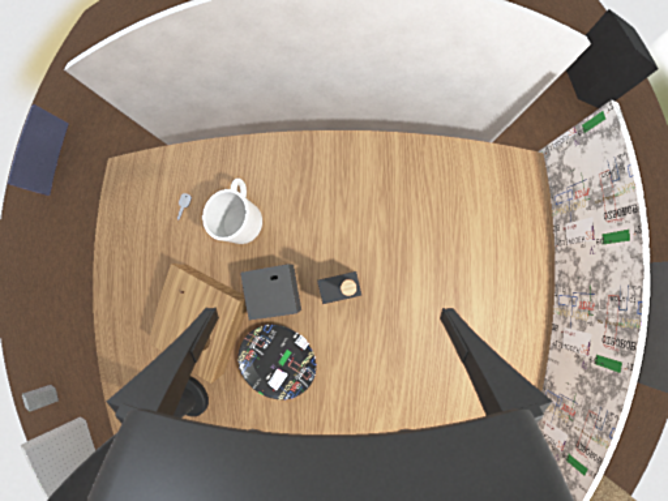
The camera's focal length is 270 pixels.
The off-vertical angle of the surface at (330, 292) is 90°.
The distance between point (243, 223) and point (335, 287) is 21 cm.
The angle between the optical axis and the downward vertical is 6°.
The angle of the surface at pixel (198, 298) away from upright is 90°.
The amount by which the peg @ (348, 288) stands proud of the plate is 7 cm.
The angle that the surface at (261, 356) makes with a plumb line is 90°.
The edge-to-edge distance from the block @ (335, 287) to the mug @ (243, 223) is 13 cm.
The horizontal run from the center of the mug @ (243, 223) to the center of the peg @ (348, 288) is 22 cm.
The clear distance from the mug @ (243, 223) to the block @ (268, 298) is 5 cm.
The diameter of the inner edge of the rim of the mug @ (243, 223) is 7 cm.
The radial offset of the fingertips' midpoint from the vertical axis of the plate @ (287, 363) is 18 cm.
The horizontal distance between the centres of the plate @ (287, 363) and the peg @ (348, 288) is 19 cm.
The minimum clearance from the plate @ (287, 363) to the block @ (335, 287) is 7 cm.
